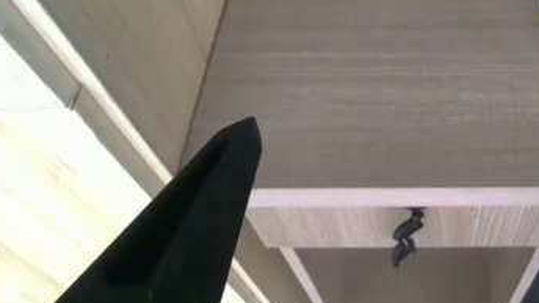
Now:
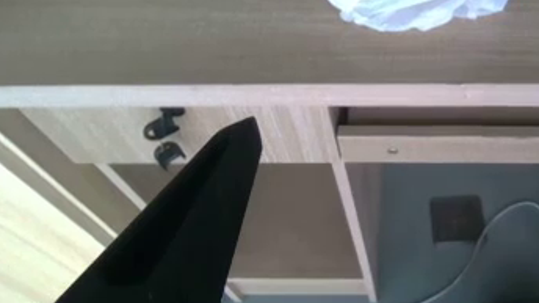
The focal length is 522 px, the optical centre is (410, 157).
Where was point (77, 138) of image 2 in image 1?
[285, 227]
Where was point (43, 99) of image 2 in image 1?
[286, 200]
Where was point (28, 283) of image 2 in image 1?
out of view
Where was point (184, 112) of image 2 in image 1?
[433, 208]
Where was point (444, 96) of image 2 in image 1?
out of view
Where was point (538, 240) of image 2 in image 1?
out of view
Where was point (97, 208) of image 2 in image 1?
[262, 283]
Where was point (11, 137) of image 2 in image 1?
hidden
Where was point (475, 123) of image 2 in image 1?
out of view
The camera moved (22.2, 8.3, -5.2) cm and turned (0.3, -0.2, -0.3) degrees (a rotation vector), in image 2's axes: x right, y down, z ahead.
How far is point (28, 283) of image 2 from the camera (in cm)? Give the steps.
In image 1: out of view, so can't triangulate
Estimated depth ≈ 80.3 cm
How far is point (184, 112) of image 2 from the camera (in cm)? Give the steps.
In image 1: (433, 208)
Lens distortion: small
Without the rotation = (433, 208) rotated by (-0.3, 0.2, 0.3) degrees = (435, 211)
Shift in x = 435 − 184 = 251 px
Pixels from centre = 435 − 410 = 25 px
Depth = (focal length × move right − pixels from centre × move ahead) ÷ shift = (522 × 22.2 − 25 × (-5.2)) ÷ 251 = (11588.4 − (-130)) ÷ 251 = 11718.4 ÷ 251 = 46.7 cm
